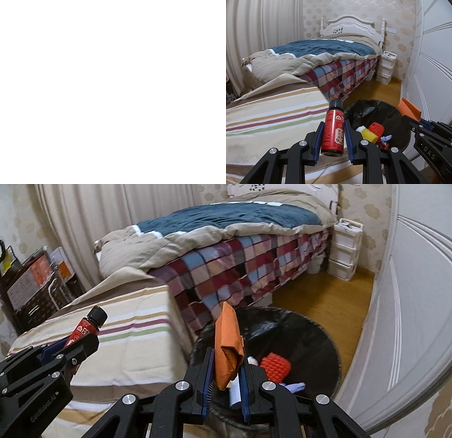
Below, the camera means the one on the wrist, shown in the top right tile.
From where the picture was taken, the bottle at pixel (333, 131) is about 0.10 m away.
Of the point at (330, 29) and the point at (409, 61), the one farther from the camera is the point at (330, 29).
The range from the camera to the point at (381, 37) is 1.66 m.
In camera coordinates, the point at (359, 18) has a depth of 1.67 m.
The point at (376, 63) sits 1.69 m from the camera.
